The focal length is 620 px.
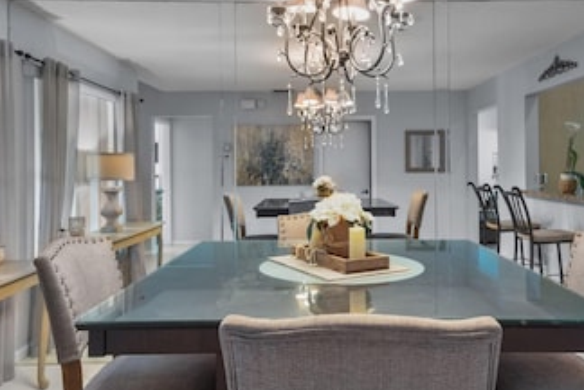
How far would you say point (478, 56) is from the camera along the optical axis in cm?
397

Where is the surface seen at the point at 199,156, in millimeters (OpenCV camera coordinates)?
(-572, -249, 4092)

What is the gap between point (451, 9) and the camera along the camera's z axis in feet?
12.3

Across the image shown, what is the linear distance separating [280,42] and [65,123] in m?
1.48

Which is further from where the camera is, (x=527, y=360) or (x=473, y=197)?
(x=473, y=197)

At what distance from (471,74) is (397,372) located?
3.27 metres

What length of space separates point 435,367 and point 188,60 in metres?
3.37

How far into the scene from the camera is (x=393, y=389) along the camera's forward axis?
1.03 metres

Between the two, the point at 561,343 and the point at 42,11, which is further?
the point at 42,11

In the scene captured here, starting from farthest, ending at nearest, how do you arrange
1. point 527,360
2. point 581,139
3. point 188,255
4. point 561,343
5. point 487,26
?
1. point 581,139
2. point 487,26
3. point 188,255
4. point 527,360
5. point 561,343

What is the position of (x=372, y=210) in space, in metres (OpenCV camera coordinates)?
(0.54, 0.10, 4.00)

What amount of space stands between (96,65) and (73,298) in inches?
114

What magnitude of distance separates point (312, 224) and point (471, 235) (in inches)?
82.6

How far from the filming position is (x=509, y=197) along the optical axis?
13.6 feet

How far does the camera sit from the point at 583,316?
142cm

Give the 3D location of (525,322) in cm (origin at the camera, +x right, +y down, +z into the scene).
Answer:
(56, 31, 142)

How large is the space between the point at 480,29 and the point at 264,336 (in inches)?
134

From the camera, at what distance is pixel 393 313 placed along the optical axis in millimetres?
1562

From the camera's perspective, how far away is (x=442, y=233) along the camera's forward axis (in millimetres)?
4045

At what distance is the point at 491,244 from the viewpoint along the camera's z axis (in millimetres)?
4232

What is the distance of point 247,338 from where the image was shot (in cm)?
105

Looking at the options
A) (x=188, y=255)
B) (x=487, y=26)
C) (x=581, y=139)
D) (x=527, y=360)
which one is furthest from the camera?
(x=581, y=139)

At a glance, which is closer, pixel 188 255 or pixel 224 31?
pixel 188 255
